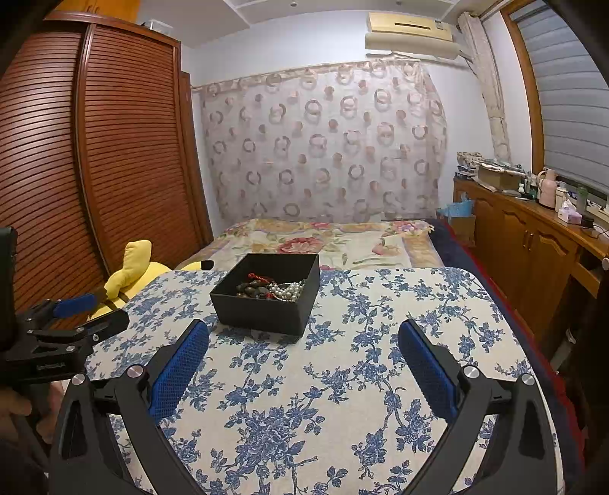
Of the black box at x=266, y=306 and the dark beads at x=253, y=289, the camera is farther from the dark beads.
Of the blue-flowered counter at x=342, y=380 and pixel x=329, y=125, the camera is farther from pixel x=329, y=125.
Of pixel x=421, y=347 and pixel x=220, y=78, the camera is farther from pixel x=220, y=78.
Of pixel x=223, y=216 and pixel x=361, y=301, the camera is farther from pixel x=223, y=216.
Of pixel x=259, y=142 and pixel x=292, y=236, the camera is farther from pixel x=259, y=142.
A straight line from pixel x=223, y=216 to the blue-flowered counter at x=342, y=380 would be 240.5 centimeters long.
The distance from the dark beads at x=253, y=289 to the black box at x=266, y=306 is 6.8 centimeters.
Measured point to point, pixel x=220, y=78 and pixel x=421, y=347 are 263.2 centimeters apart.
